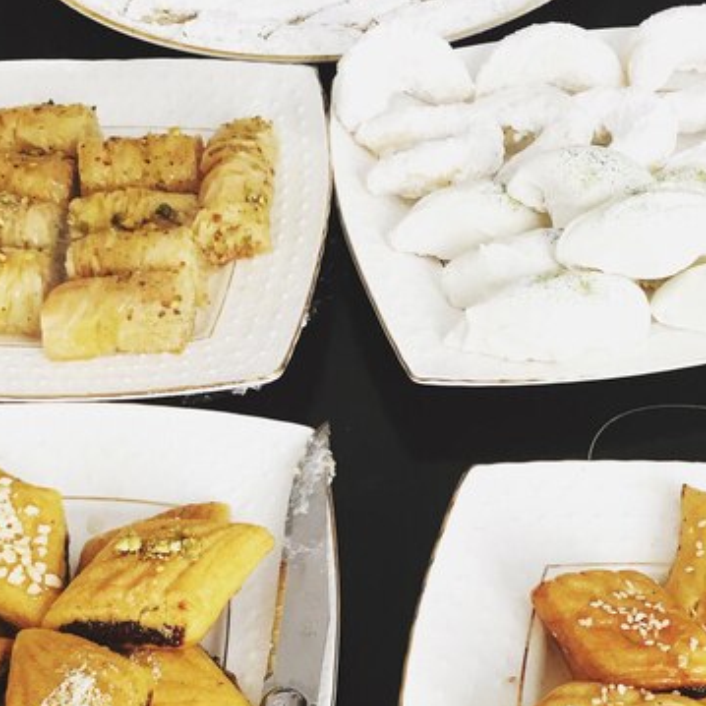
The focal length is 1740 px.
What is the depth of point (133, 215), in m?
0.70
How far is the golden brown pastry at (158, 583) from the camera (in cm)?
52.9
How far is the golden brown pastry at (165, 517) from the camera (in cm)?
56.5
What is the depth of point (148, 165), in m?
0.71
